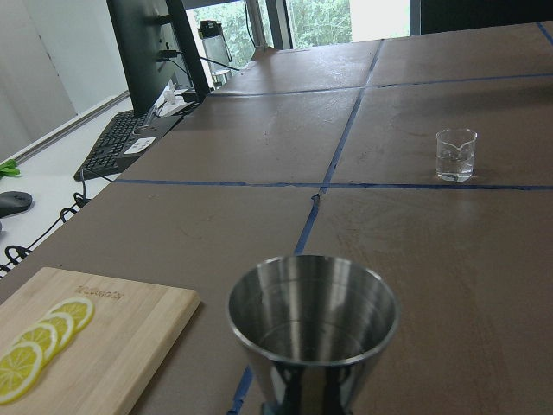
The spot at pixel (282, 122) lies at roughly 82 centimeters from the camera.
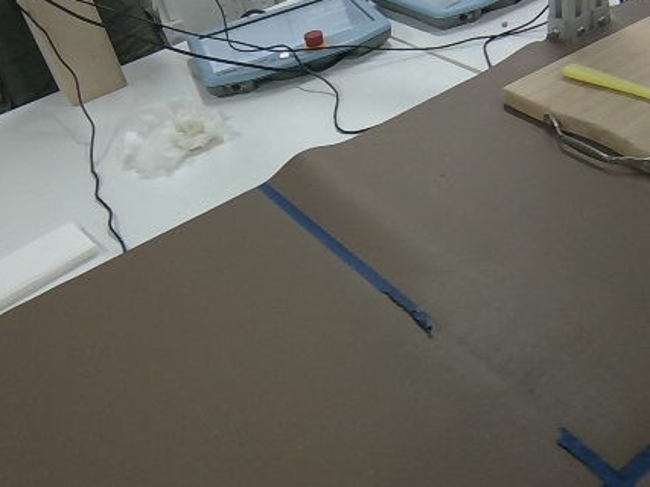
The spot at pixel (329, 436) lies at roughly 42 centimeters from the camera.
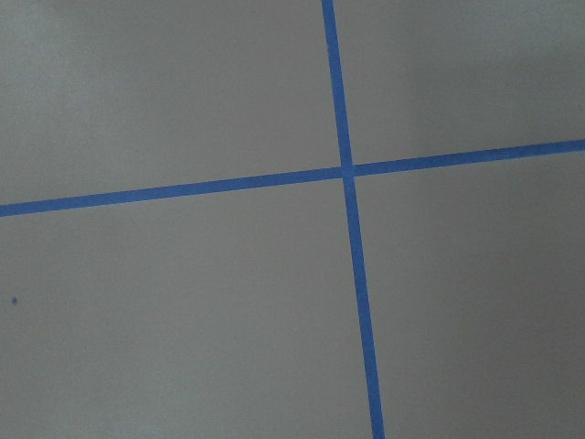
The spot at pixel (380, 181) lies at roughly 37 centimeters from the camera.
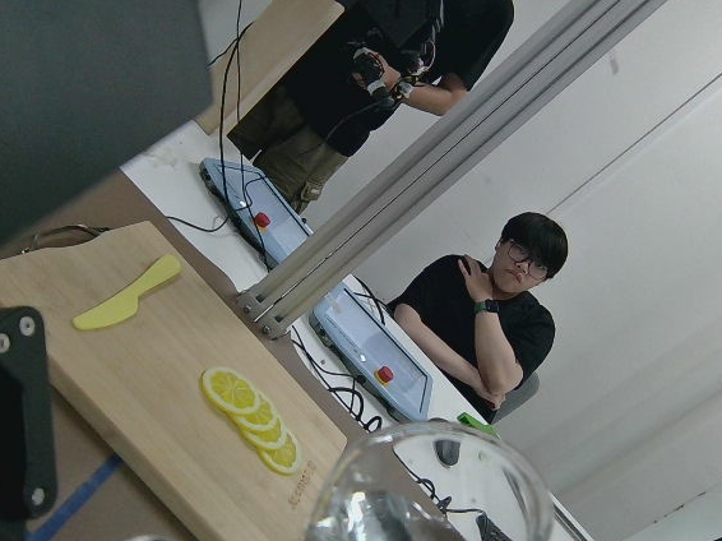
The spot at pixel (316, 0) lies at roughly 120 centimeters from the camera.
